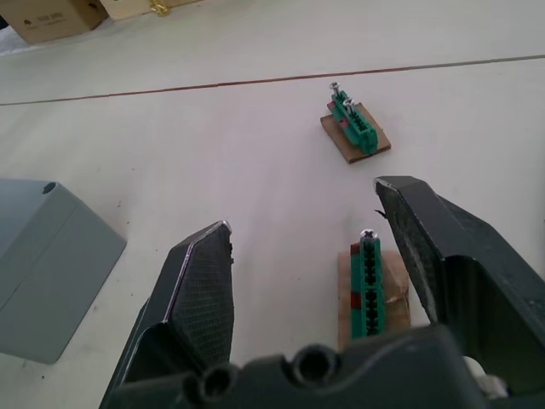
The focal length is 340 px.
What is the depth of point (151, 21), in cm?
39.1
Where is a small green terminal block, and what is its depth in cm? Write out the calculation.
Position in the image: (368, 310)
Edge pixels: (351, 284), (382, 283)
Size in pixels = √((382 − 351)² + (284 − 283)²) = 31 px
True size ≈ 1.0 cm
Distance from the camera = focal length × true size / size in pixels = 340 × 1.0 / 31 = 11.0 cm
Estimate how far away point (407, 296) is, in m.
0.123
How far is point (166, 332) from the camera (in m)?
0.065
